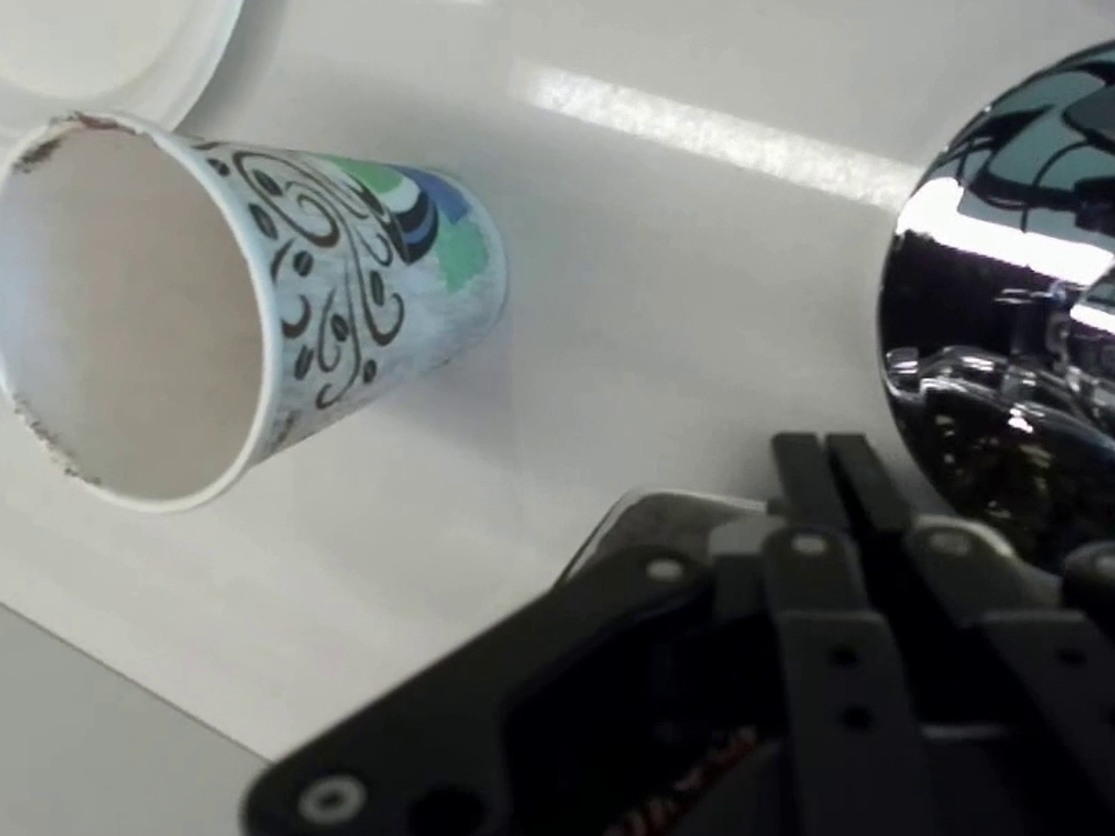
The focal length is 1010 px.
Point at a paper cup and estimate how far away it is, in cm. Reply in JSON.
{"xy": [228, 284], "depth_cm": 26.0}
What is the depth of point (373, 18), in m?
0.307
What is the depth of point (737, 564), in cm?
13.2
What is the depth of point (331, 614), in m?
0.364
